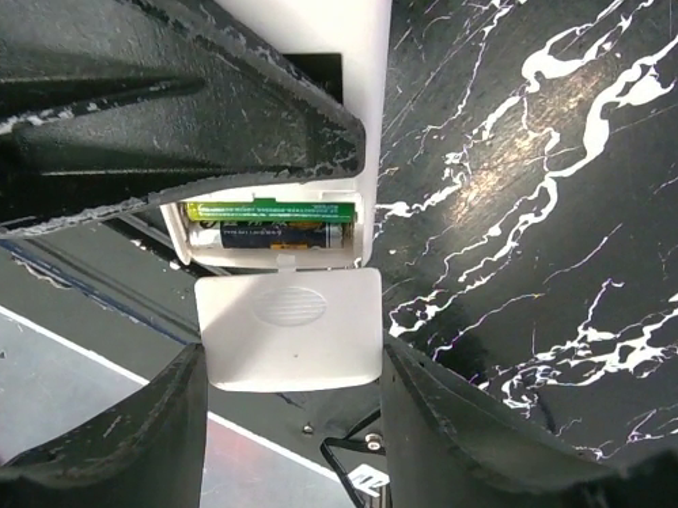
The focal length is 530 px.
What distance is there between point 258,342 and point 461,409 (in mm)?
66

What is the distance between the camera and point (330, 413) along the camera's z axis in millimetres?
419

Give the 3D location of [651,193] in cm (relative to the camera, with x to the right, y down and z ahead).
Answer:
(16.6, -3.2, 29.5)

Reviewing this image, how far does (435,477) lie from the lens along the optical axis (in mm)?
81

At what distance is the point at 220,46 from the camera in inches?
3.47

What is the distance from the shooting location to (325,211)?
0.425ft

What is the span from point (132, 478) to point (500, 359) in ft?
1.119

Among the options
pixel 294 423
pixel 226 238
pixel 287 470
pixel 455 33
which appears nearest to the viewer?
pixel 226 238

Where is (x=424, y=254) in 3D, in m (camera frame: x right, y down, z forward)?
(0.051, 0.001, 0.327)

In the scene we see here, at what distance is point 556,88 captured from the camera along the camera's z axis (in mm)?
266

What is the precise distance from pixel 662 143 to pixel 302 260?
0.737 ft

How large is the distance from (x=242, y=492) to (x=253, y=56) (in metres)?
0.496

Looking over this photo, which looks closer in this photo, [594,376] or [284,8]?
[284,8]

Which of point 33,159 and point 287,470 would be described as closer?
point 33,159

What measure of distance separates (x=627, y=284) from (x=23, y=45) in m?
0.337

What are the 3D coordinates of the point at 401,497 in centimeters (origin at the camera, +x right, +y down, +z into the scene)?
(1.3, 5.0, 10.7)

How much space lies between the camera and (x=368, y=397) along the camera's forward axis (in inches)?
16.00

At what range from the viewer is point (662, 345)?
0.358 metres

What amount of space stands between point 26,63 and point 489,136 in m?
0.234

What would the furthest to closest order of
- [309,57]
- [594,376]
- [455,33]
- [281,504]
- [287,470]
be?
[281,504], [287,470], [594,376], [455,33], [309,57]

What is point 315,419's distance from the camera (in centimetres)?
42.4

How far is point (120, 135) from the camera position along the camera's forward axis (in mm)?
102

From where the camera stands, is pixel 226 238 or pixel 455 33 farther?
pixel 455 33
